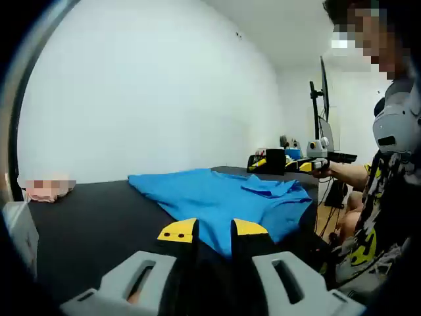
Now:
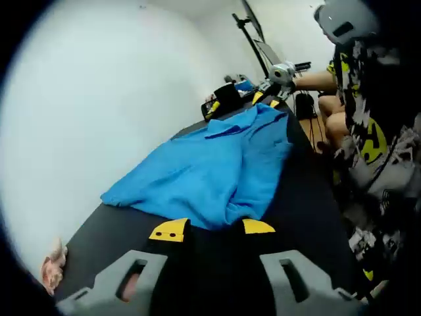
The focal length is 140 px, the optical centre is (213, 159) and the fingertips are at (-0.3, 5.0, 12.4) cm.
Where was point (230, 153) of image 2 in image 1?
[254, 210]
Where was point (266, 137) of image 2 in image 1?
[285, 211]
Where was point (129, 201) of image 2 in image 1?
[158, 199]
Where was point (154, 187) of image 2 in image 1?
[185, 202]
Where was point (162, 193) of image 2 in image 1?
[190, 210]
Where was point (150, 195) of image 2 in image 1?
[179, 206]
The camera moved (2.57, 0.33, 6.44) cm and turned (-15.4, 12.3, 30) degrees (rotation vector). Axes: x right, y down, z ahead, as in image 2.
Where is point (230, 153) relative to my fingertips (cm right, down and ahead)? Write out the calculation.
Match in image 1: (254, 210)
Lens distortion: small
With the camera's turn undone = (254, 210) rotated by (15.4, -12.3, -30) degrees = (232, 153)
Parallax in x = 232 − 230 = 2 px, too small to triangulate
Estimated depth ≈ 24.2 cm
Right of the camera = (x − centre x) × depth / focal length = (230 − 213) × 24.2 / 140 = 2.9 cm
Down from the camera = (y − centre y) × depth / focal length = (153 − 159) × 24.2 / 140 = -1.0 cm
From the fingertips = (right, down, depth) − fingertips = (2.9, -1.0, 24.2) − (-0.3, 5.0, 12.4) = (3.2, -6.0, 11.8) cm
Is that point where the fingertips would close? no
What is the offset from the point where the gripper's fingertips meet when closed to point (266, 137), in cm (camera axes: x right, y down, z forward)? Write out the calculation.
Match in image 1: (285, 211)
Lens distortion: too large to triangulate
Estimated depth ≈ 24.3 cm
Right of the camera ≈ 9.6 cm
Down from the camera ≈ -4.0 cm
From the fingertips = (right, down, depth) − fingertips = (9.6, -4.0, 24.3) − (-0.3, 5.0, 12.4) = (9.9, -9.0, 11.9) cm
Is that point where the fingertips would close? no
